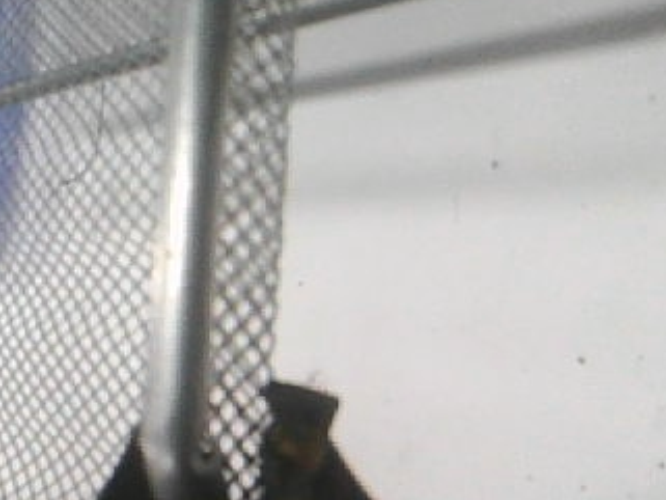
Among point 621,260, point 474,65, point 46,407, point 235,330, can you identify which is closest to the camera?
point 235,330

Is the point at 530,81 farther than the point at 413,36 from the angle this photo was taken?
No

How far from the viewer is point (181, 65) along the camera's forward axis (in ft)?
0.304

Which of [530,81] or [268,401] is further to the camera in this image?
[530,81]

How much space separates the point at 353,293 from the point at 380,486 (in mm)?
45

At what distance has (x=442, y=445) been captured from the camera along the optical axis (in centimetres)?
22.4

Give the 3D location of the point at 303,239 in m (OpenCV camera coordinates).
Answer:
(-0.007, -0.003, 0.260)

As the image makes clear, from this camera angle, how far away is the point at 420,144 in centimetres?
23.9

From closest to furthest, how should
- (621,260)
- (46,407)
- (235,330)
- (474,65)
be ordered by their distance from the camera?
1. (235,330)
2. (621,260)
3. (474,65)
4. (46,407)

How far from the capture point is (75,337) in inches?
10.61

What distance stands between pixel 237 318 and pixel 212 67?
0.023 metres

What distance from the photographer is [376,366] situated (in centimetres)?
23.9

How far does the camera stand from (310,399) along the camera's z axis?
110 millimetres

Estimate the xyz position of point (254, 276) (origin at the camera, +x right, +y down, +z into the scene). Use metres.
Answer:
(-0.008, 0.003, 0.098)

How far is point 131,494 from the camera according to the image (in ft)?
0.303

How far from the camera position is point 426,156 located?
23.7 centimetres

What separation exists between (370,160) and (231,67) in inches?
6.16

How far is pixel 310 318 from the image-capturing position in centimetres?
25.5

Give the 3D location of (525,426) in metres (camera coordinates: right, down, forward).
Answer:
(0.038, 0.035, 0.211)

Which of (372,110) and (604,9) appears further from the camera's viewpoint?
(372,110)

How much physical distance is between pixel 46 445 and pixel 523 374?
0.400 feet
